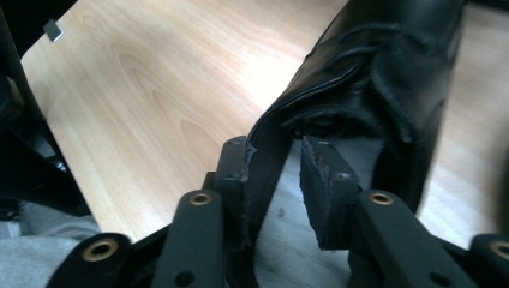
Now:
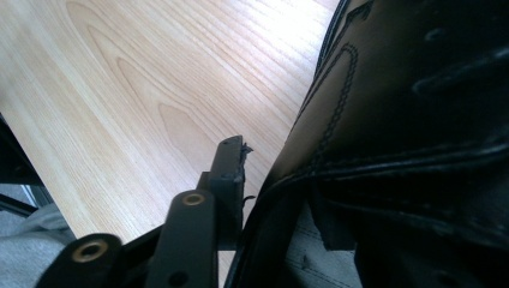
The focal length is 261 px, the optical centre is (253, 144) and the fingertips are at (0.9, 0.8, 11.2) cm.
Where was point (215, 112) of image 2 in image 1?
[223, 126]
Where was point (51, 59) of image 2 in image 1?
[100, 91]
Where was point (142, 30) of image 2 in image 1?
[174, 73]
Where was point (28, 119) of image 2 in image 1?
[73, 134]
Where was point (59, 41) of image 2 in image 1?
[109, 79]
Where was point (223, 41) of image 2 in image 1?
[233, 80]
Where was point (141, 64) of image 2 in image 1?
[170, 94]
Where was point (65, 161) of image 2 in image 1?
[99, 164]
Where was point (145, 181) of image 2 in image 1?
[165, 177]
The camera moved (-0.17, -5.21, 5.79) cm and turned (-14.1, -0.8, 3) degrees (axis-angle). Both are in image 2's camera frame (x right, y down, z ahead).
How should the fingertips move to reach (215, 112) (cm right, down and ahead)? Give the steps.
Match in image 1: (223, 126)
Lens distortion: small
Without the rotation = (223, 126) rotated by (14.1, 0.8, -3) degrees = (223, 61)
Disparity in y = 61 - 112 = -51 px
Pixels from centre = 61 - 144 = -83 px
Depth = (focal length * move down - pixels from centre * move ahead) / disparity = (261 * (-5.21) - (-83) * 5.79) / (-51) = (-1359.81 - (-480.57)) / (-51) = -879.24 / (-51) = 17.2 cm
Right of the camera = (x - centre x) * depth / focal length = (215 - 253) * 17.2 / 261 = -2.5 cm
Down from the camera = (y - centre y) * depth / focal length = (112 - 144) * 17.2 / 261 = -2.1 cm
From the fingertips = (right, down, depth) - fingertips = (-2.5, -2.1, 17.2) - (0.9, 0.8, 11.2) = (-3.4, -2.9, 6.0) cm
Would the fingertips close on that exact spot? no
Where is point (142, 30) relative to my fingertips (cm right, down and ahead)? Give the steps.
Match in image 1: (174, 73)
Lens distortion: small
Without the rotation = (174, 73) rotated by (14.1, 0.8, -3) degrees = (164, 3)
Disparity in y = 3 - 30 = -27 px
Pixels from centre = 3 - 144 = -141 px
Depth = (focal length * move down - pixels from centre * move ahead) / disparity = (261 * (-5.21) - (-141) * 5.79) / (-27) = (-1359.81 - (-816.39)) / (-27) = -543.42 / (-27) = 20.1 cm
Right of the camera = (x - centre x) * depth / focal length = (142 - 253) * 20.1 / 261 = -8.5 cm
Down from the camera = (y - centre y) * depth / focal length = (30 - 144) * 20.1 / 261 = -8.8 cm
From the fingertips = (right, down, depth) - fingertips = (-8.5, -8.8, 20.1) - (0.9, 0.8, 11.2) = (-9.4, -9.6, 8.9) cm
Would the fingertips close on that exact spot? no
